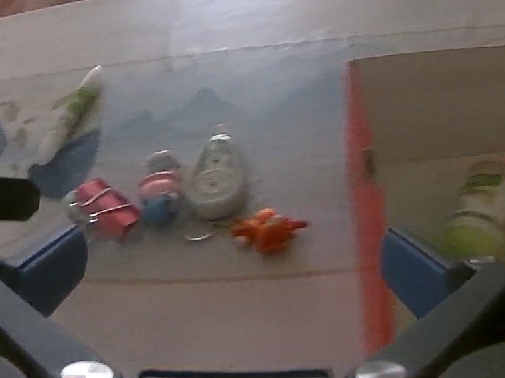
To get the green-white tube centred in the shot as soon as possible, should the camera turn left or right?
a) right b) left
b
Consider two claims. First: the green-white tube is farther from the lens than the green-white bottle at (481, 201). Second: the green-white bottle at (481, 201) is farther from the lens than the green-white tube. Which one is correct, the first claim or the second claim?
a) the second claim b) the first claim
b
If the image centre were the origin and the x-axis pointed right, would the green-white tube's x value be negative or positive?
a) negative b) positive
a
Would the green-white bottle at (481, 201) need a longer hook than the green-white tube to pull it in to the camera?
a) yes b) no
b
From the camera's view, which side of the green-white bottle at (481, 201) should you push, left or right, to slide it away from the orange toy?
a) right b) left
b
Would light from a torch held at the grey-white tape dispenser have to travel left or right across the picture to reach the green-white bottle at (481, 201)?
a) left b) right
b
